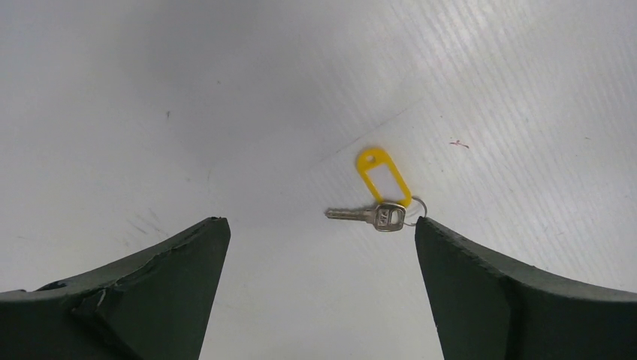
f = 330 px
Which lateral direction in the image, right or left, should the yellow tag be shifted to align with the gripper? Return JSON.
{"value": "left"}
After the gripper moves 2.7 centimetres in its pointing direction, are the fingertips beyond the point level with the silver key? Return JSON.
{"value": false}
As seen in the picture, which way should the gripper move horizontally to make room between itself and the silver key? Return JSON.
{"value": "left"}
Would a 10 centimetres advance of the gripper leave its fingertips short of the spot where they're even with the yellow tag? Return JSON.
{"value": false}
